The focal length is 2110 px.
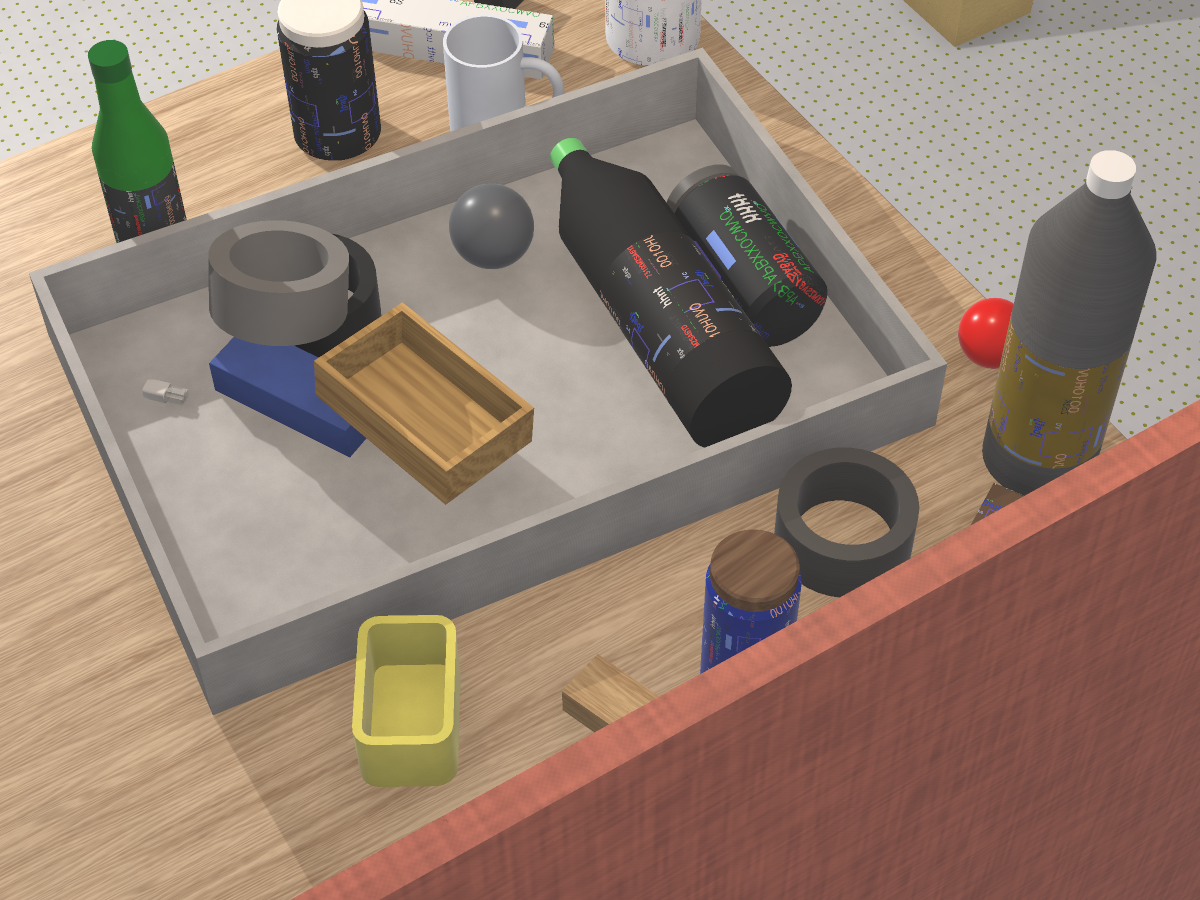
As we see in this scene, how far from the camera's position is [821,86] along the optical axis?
9.816ft

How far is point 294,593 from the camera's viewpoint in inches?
61.63

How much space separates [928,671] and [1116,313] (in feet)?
1.628

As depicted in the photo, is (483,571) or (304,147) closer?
(483,571)

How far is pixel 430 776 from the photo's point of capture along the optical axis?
1458 mm

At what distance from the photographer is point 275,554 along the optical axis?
1587 mm

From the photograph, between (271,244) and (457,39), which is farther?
(457,39)

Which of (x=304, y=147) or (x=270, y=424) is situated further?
(x=304, y=147)

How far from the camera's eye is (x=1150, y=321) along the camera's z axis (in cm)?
271.5

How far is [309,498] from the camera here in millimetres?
1620

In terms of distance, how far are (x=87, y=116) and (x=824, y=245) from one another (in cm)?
156.6

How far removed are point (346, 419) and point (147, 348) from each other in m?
0.207

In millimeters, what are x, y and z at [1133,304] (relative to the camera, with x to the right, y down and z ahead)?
(368, -100, 1457)

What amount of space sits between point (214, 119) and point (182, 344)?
0.879ft

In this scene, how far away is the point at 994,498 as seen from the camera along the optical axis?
5.189 ft

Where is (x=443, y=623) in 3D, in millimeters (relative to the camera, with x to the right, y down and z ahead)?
(-110, 122, 1483)

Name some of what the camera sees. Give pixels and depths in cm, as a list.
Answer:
- block (281, 390): 164.1 cm

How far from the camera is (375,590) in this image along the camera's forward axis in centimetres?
148.3
